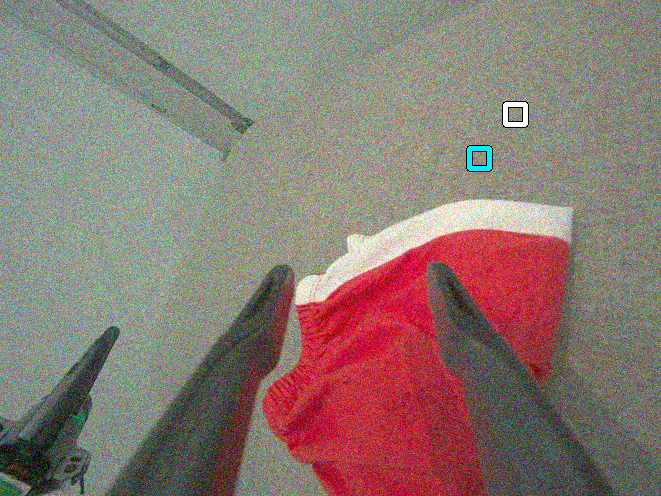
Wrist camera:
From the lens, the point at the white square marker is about 18.8 cm away.
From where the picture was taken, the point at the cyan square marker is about 19.5 cm away.
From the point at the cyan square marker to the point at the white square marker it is 3.1 cm.
